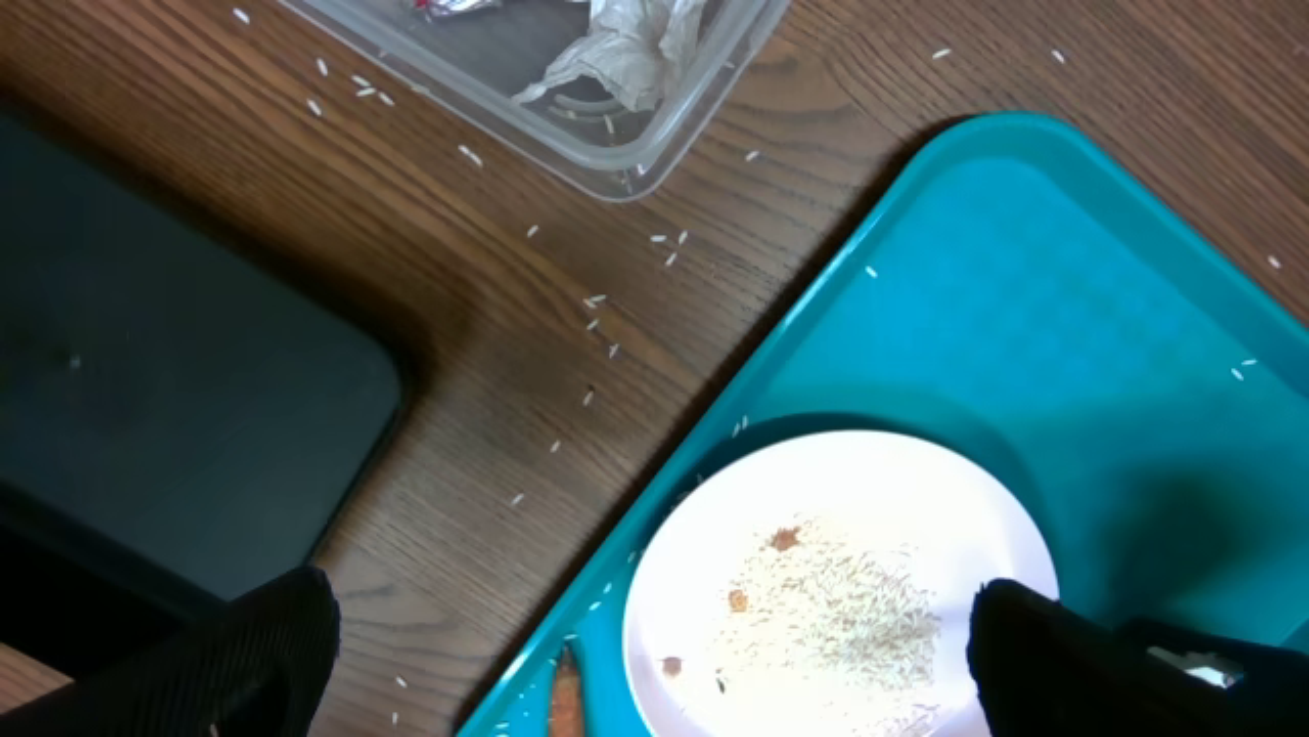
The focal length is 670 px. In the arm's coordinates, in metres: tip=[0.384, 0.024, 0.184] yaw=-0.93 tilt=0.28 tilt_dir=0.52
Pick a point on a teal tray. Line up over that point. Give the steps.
Teal tray: pixel (1048, 338)
Spot straight below the gripper: (638, 368)
Error right in the image ~ 0.172 m
Error up in the image ~ 0.015 m
Image right, in the arm's axes = (cos(yaw), sin(yaw)) = (cos(-0.93), sin(-0.93)) = (0.598, -0.802)
Image up, in the arm's axes = (-sin(yaw), cos(yaw)) = (0.802, 0.598)
Move = error right * image right + error up * image up = 0.172 * (0.598, -0.802) + 0.015 * (0.802, 0.598) = (0.115, -0.129) m
Goal = tip + move = (0.384, 0.024) + (0.115, -0.129) = (0.499, -0.105) m
Length of the move = sqrt(0.115**2 + (-0.129)**2) = 0.173 m
Lined up before the move (within 0.02 m)? 0.173 >= 0.02, so no
